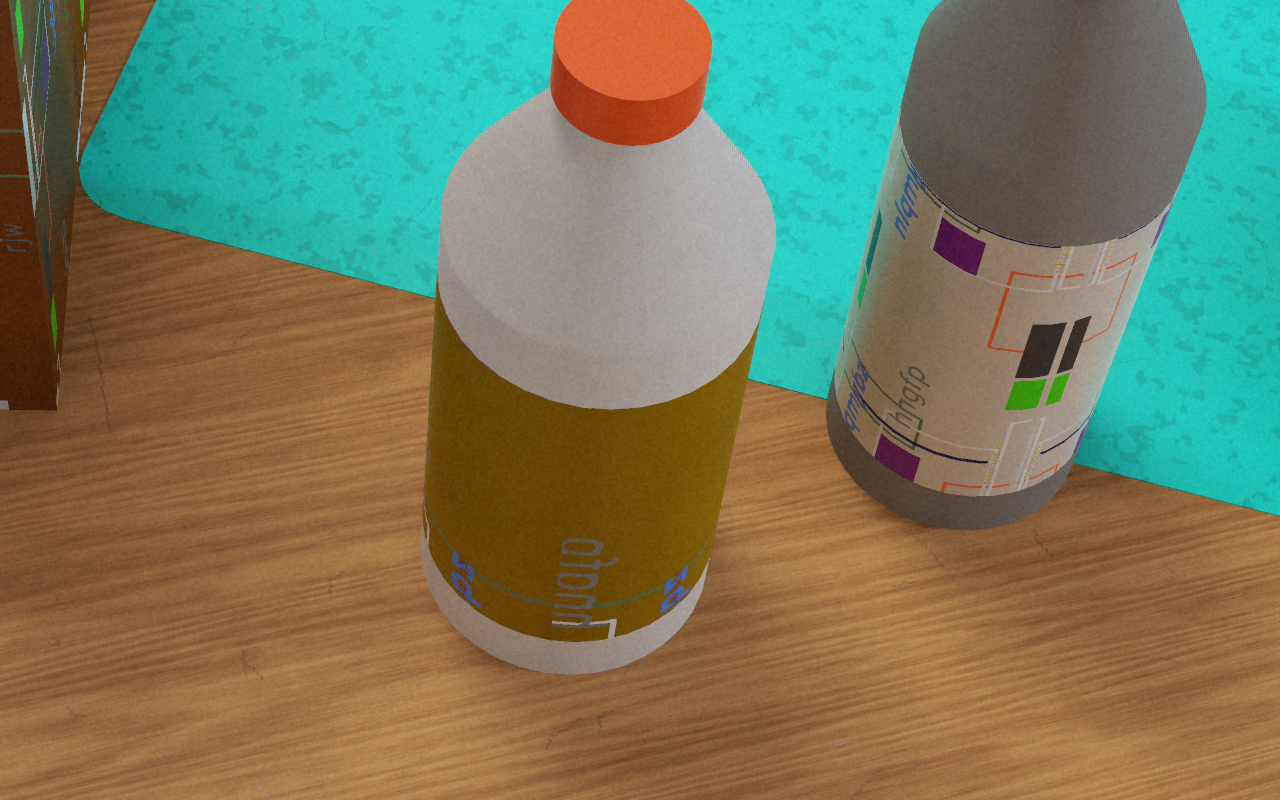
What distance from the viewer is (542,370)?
585 millimetres

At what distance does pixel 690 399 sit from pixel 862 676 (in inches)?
4.60

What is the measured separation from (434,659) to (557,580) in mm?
48

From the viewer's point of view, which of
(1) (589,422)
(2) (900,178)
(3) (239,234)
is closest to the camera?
(1) (589,422)

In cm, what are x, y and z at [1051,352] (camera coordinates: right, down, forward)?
(9.2, -1.1, 65.4)

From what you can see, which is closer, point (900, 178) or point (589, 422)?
point (589, 422)

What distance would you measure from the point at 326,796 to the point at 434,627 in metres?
0.050

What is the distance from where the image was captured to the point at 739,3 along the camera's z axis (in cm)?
80.6

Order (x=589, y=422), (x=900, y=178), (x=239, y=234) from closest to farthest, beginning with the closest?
(x=589, y=422) < (x=900, y=178) < (x=239, y=234)

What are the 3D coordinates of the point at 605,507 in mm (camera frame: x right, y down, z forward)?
(-7, 23, 622)

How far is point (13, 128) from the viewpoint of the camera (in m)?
0.622

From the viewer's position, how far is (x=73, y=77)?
2.417ft

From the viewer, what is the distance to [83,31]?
30.05 inches

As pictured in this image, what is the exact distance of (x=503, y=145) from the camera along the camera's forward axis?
1.907 feet

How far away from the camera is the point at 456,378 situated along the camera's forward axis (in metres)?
0.611

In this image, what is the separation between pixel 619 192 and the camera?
564 millimetres

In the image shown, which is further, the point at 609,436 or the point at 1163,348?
the point at 1163,348

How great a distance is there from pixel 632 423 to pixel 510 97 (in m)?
0.203

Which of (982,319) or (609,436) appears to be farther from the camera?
(982,319)

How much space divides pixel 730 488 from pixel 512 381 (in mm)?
132

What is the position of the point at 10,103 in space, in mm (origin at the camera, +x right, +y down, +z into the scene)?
(-132, -62, 616)

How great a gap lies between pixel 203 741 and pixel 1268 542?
10.35 inches

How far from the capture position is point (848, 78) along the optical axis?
794 mm
